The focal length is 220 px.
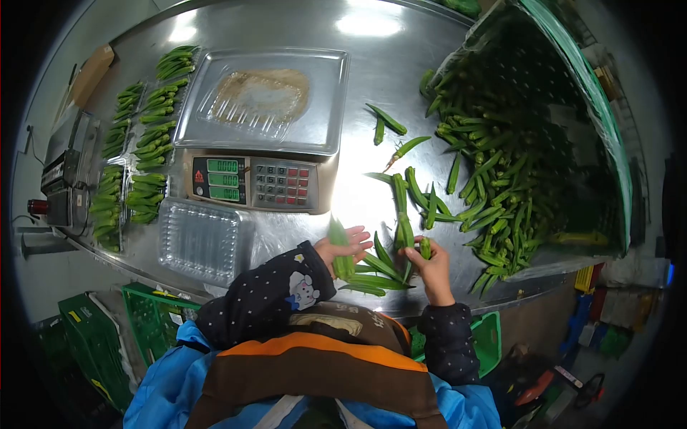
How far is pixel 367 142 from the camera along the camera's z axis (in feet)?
1.62

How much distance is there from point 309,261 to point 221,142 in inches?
10.60

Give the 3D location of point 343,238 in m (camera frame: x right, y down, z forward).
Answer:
(-0.004, 0.051, 0.386)

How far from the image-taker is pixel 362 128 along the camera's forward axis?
1.606 ft

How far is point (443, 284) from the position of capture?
351 mm

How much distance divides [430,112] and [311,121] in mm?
323

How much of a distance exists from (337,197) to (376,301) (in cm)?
25.4

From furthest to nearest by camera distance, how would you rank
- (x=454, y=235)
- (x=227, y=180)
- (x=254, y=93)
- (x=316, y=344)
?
(x=454, y=235), (x=227, y=180), (x=254, y=93), (x=316, y=344)

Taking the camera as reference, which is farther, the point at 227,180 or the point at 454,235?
the point at 454,235

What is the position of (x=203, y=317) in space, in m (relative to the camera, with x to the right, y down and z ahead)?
(-0.194, 0.147, 0.228)

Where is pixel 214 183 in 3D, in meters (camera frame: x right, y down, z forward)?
(-0.274, -0.056, 0.399)

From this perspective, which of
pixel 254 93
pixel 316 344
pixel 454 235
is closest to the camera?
pixel 316 344

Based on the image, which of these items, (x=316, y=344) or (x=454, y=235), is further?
(x=454, y=235)

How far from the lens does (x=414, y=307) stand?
1.561ft

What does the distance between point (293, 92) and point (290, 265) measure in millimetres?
308

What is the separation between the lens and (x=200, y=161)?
14.73 inches

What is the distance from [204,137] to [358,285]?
44.3 cm

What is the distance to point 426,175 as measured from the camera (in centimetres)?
50.9

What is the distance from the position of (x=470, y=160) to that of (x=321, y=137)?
0.41 metres

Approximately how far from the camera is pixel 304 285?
0.990ft

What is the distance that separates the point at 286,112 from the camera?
0.36 meters

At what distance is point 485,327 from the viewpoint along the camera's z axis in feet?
2.46
